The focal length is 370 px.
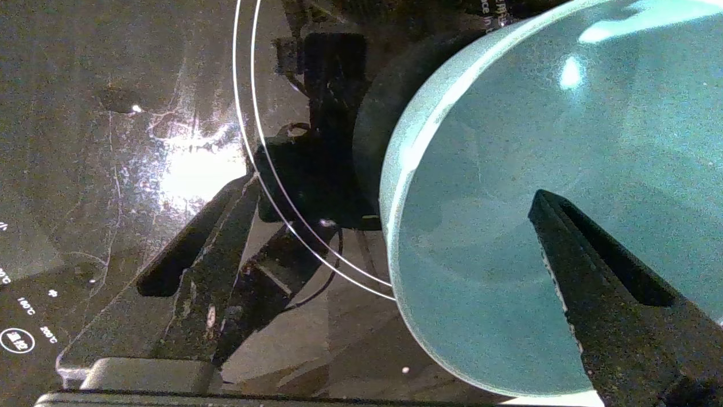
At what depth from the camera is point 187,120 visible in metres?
0.122

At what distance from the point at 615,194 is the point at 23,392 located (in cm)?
25.1

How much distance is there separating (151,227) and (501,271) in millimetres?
133

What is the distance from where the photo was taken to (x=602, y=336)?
82 mm

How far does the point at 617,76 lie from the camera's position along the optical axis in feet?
0.411

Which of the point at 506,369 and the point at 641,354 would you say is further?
the point at 506,369

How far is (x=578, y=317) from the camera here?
0.299 feet

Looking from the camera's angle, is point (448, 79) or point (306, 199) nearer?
point (448, 79)

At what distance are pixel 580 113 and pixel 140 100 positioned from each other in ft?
0.491

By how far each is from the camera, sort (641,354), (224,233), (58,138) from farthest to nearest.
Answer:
(58,138), (224,233), (641,354)

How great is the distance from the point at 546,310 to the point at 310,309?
9.2 cm

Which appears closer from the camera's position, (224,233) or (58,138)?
(224,233)

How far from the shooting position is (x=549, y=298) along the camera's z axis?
14.1cm

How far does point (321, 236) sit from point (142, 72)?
0.080 m

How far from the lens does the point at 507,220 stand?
0.483 ft

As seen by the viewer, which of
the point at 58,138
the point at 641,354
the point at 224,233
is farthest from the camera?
the point at 58,138

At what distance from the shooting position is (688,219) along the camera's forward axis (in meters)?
0.124

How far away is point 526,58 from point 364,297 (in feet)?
0.355

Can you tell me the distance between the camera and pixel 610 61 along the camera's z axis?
12.3 centimetres

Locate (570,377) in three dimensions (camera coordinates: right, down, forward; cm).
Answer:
(6.5, 5.4, 11.4)

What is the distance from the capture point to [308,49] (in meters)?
0.119

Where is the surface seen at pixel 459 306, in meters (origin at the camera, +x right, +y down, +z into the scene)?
(0.034, 0.036, 0.129)

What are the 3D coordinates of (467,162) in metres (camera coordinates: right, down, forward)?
(0.039, -0.015, 0.137)
